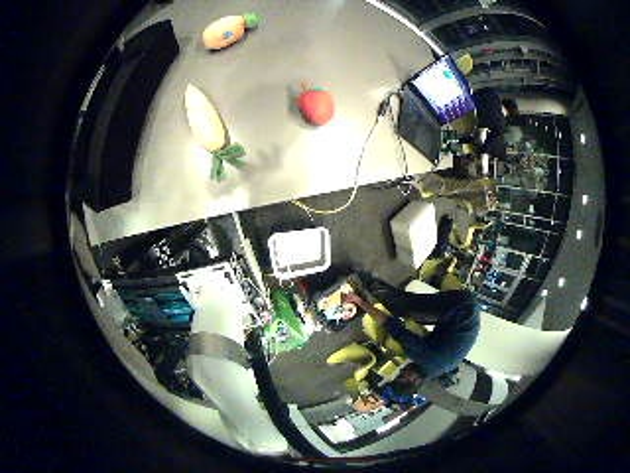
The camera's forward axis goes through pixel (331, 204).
Of the pale table @ x=286, y=158 and the red strawberry-like toy @ x=315, y=103, the one sitting further away is the pale table.
Looking through the camera, the white basket @ x=298, y=251 is about 97.9 centimetres away.
The camera sees the spot at pixel x=402, y=148 at a depth of 49.7 centimetres.
From the viewpoint of this photo, the lit screen @ x=438, y=93 is 48.5 centimetres away.
Along the optical axis, the spot at pixel x=412, y=97 is offset behind the spot at pixel x=221, y=91 by 28.4 centimetres.
The white box @ x=414, y=231 is at a depth of 121.8 centimetres.
The spot at pixel x=276, y=81 has a depth from the camera of 28.4 centimetres.
